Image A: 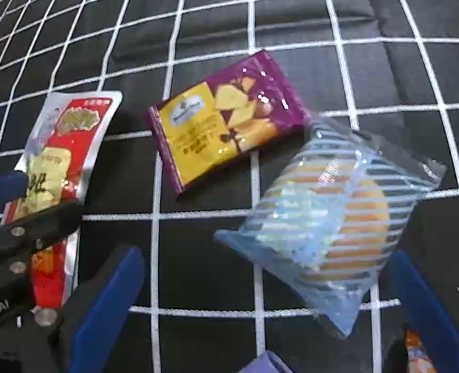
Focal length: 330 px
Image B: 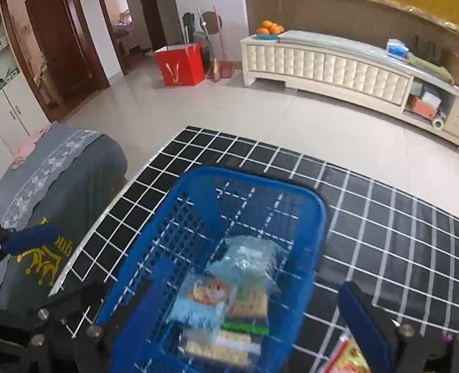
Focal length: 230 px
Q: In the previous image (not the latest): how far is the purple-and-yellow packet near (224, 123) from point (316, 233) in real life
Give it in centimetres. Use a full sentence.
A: The Euclidean distance from point (316, 233) to the purple-and-yellow packet near (224, 123) measures 7.1cm.
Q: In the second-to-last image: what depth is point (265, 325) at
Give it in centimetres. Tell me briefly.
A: The depth at point (265, 325) is 13.7cm.
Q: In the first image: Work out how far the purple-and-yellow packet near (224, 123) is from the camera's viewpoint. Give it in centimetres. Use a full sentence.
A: Seen from the camera, the purple-and-yellow packet near (224, 123) lies at a depth of 15.9cm.
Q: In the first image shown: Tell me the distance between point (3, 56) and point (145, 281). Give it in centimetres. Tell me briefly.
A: distance from point (3, 56) to point (145, 281) is roughly 27.4cm
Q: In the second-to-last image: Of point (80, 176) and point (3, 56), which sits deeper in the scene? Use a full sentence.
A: Ranking point (80, 176) and point (3, 56) by depth, the farther comes out as point (3, 56).
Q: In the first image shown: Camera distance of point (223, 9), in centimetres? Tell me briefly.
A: The estimated depth of point (223, 9) from the camera is 19.6cm.
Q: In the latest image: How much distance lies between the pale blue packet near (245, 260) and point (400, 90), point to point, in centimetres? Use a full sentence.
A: From the pale blue packet near (245, 260) to point (400, 90) it is 146.7cm.
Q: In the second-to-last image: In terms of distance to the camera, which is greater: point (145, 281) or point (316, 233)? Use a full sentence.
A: Given point (145, 281) and point (316, 233), the farther one from the lens is point (145, 281).
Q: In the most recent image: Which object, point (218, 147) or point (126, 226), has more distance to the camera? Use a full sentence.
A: Of point (218, 147) and point (126, 226), the camera is farther from point (218, 147).
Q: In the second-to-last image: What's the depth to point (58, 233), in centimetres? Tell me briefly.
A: The estimated depth of point (58, 233) from the camera is 14.9cm.
